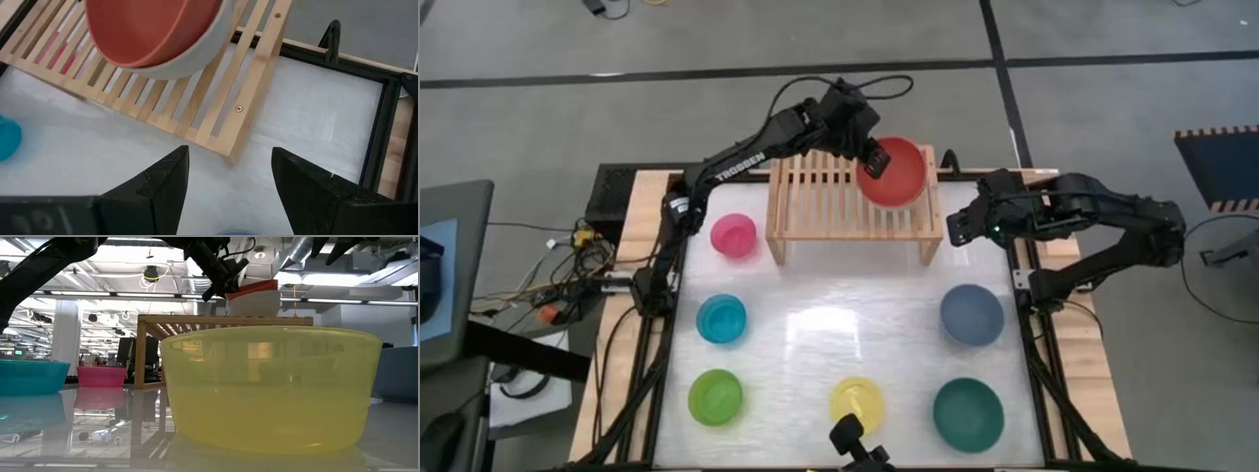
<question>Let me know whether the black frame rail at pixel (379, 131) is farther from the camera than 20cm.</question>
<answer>yes</answer>
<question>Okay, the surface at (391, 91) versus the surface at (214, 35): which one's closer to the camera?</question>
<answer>the surface at (214, 35)</answer>
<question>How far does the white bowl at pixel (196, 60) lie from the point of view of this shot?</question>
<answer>about 20.2cm</answer>
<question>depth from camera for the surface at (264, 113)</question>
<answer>about 43.5cm</answer>
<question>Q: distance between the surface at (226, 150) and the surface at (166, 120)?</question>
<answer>about 8.5cm</answer>
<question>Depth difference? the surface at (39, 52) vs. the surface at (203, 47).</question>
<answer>about 14.8cm</answer>
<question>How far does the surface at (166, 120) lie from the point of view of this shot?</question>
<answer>about 26.5cm</answer>
